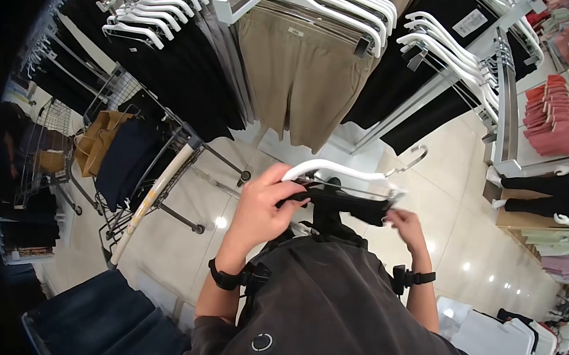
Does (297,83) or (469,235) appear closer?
(297,83)

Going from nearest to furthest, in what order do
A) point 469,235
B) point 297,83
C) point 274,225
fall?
point 274,225 → point 297,83 → point 469,235

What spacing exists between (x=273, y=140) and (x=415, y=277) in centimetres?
122.8

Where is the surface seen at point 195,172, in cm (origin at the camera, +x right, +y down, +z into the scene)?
(-65.9, -3.7, 148.7)

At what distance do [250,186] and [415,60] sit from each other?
1.350ft

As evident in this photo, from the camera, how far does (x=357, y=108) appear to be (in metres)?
1.025

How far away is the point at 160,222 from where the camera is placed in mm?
1175

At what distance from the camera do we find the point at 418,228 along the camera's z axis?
424mm

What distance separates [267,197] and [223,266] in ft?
0.450

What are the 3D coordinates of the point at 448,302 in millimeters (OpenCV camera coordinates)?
(1592, 1275, 1388)

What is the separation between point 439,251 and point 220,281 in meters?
1.831

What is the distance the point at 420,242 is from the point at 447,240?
1.511 m

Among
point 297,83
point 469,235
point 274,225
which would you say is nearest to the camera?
point 274,225

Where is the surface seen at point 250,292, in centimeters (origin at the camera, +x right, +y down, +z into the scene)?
(-6.7, 20.6, 34.3)

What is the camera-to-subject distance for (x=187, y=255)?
1.230m

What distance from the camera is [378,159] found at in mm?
1491

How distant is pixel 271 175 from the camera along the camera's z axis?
285mm

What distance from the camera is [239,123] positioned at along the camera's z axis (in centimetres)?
106.1

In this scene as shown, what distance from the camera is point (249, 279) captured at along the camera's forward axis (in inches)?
12.85

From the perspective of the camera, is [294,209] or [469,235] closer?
[294,209]

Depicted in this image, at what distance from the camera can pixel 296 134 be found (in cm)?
90.3

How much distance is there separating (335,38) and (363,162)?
47.92 inches
